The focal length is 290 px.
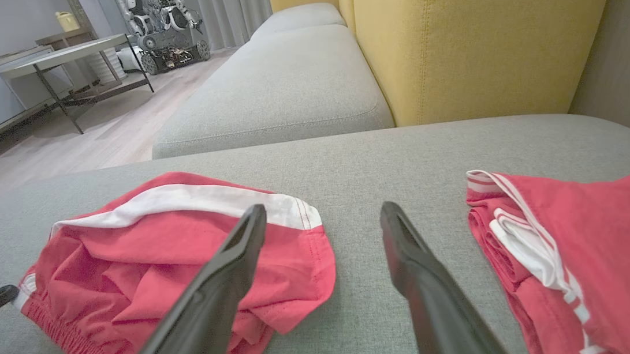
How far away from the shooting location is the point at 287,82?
0.718 meters

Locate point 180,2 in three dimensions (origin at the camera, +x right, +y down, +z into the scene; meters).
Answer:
(-1.379, -1.797, 2.965)

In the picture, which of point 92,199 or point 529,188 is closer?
point 529,188

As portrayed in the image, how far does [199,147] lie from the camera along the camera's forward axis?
62.3cm

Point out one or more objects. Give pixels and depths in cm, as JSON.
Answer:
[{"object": "low table", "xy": [64, 55], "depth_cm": 169.8}]

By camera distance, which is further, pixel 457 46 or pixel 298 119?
pixel 298 119

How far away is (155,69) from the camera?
299.2cm

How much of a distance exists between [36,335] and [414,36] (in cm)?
60.6

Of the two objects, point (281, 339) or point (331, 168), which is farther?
point (331, 168)

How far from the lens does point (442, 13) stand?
1.425ft

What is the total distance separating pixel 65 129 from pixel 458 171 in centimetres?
259.1

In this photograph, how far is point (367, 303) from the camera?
0.204 metres

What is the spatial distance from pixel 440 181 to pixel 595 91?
0.412 metres

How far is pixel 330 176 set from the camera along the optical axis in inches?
13.29

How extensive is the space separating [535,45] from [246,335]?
56.7 cm

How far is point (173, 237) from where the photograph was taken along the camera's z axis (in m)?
0.205

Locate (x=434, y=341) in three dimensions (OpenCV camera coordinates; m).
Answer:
(0.027, 0.037, 0.062)

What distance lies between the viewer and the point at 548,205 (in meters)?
0.215
